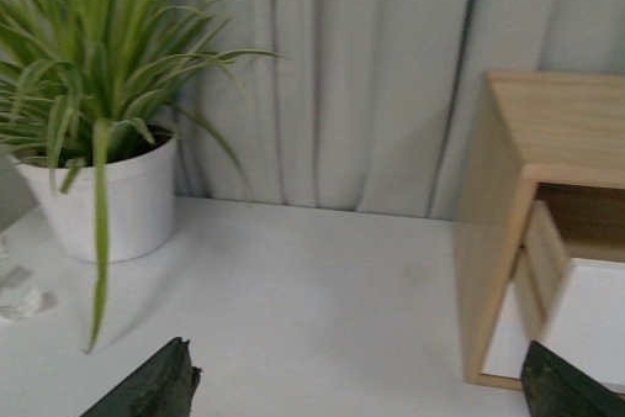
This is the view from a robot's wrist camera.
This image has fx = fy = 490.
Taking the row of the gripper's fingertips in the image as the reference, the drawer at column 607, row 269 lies above it.
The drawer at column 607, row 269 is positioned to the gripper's right.
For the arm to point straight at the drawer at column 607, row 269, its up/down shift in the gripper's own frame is 5.5 centimeters down.
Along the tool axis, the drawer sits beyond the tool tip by 13.3 centimeters.
